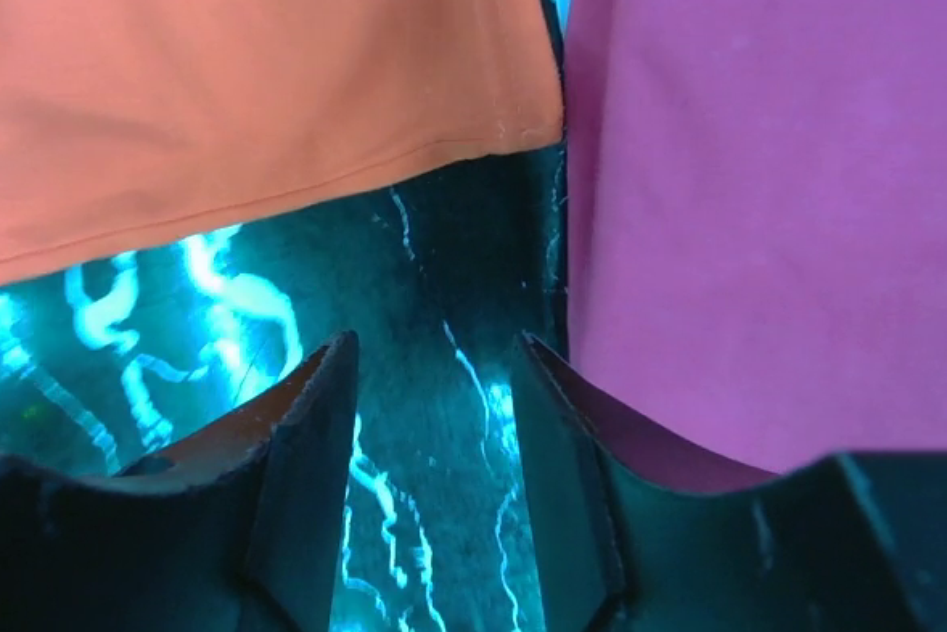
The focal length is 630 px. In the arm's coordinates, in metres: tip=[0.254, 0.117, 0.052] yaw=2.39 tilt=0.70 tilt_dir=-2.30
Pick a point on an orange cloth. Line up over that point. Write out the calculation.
Orange cloth: pixel (166, 58)
Spot straight below the gripper: (435, 304)
Gap right in the picture ≈ -0.074 m
Gap up in the picture ≈ 0.072 m
Picture right, in the arm's axes = (cos(yaw), sin(yaw)) = (cos(2.39), sin(2.39)) = (-0.731, 0.683)
Picture up, in the arm's axes = (-sin(yaw), cos(yaw)) = (-0.683, -0.731)
Move = gap right × picture right + gap up × picture up = -0.074 × (-0.731, 0.683) + 0.072 × (-0.683, -0.731) = (0.005, -0.103) m
Target = tip + move = (0.254, 0.117) + (0.005, -0.103) = (0.259, 0.014) m
Length of the move = √(0.005² + (-0.103)²) = 0.103 m
Already lined up (within 0.02 m)? 0.103 ≥ 0.02, so no
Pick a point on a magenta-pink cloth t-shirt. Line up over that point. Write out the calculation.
Magenta-pink cloth t-shirt: pixel (759, 20)
Spot straight below the gripper: (435, 304)
Gap right in the picture ≈ 0.068 m
Gap up in the picture ≈ 0.071 m
Picture right, in the arm's axes = (cos(yaw), sin(yaw)) = (cos(2.39), sin(2.39)) = (-0.731, 0.683)
Picture up, in the arm's axes = (-sin(yaw), cos(yaw)) = (-0.683, -0.731)
Move = gap right × picture right + gap up × picture up = 0.068 × (-0.731, 0.683) + 0.071 × (-0.683, -0.731) = (-0.098, -0.005) m
Target = tip + move = (0.254, 0.117) + (-0.098, -0.005) = (0.156, 0.112) m
Length of the move = √((-0.098)² + (-0.005)²) = 0.098 m
Already lined up (within 0.02 m)? 0.098 ≥ 0.02, so no
